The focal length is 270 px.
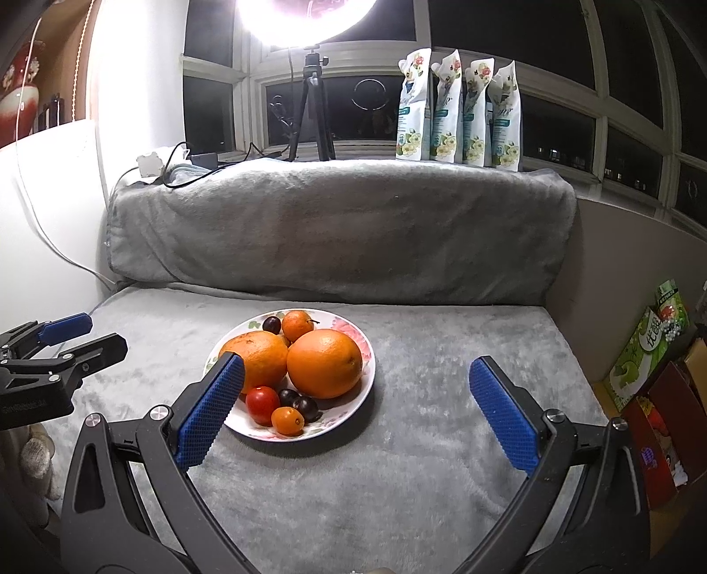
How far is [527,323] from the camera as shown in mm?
326

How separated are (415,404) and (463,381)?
0.061 metres

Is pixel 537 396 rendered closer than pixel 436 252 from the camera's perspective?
Yes

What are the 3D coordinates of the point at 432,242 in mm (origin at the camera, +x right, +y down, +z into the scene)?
(102, -48, 346)

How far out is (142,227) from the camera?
0.399m

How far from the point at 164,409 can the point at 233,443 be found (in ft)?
0.615

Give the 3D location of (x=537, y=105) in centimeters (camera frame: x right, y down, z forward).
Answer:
(77.5, -73.3, 77.9)

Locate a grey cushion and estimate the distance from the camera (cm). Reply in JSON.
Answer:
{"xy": [340, 230], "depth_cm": 34.8}

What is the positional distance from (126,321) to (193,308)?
0.148 m

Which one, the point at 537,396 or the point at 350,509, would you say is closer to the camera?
the point at 350,509

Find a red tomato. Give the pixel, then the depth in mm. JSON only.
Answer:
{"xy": [263, 405], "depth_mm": 201}

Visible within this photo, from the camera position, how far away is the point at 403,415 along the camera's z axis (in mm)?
231

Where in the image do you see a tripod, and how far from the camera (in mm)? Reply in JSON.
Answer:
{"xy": [319, 111], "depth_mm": 383}

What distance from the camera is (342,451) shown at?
199mm

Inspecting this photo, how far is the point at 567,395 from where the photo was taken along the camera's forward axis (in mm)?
213

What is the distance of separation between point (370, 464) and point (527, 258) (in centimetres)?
32.8

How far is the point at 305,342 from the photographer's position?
22.9 cm

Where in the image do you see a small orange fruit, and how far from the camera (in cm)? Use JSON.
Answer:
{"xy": [287, 421], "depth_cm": 18.8}

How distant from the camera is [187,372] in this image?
0.273 meters

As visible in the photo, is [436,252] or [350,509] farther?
[436,252]

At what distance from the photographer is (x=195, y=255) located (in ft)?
1.307

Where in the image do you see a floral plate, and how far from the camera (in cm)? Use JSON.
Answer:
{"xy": [337, 413], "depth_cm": 21.3}
